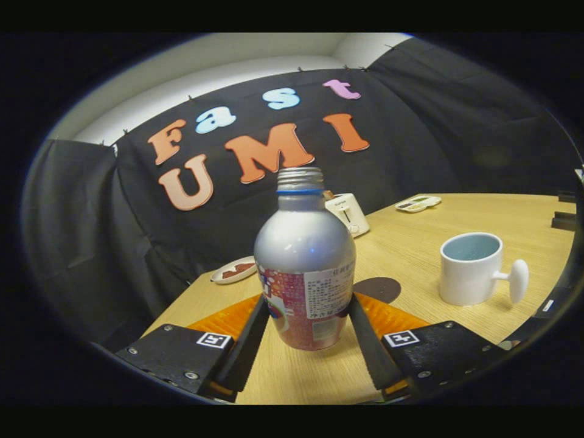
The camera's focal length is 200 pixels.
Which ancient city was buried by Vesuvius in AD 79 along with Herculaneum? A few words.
Pompeii
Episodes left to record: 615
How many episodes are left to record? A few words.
615 episodes
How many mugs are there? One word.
One
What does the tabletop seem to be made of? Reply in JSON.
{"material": "wood"}
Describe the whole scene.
A gripper with black fingers is positioned around an open silver bottle on a light wooden table. A white mug, a dark round coaster and a few other small items sit nearby. Behind the table, colourful letters reading "Fast UMI" hang on a black curtain.
Could you check if the spot at pixel (254, 195) is closer to the camera than 52 centimeters? Yes or no?
no
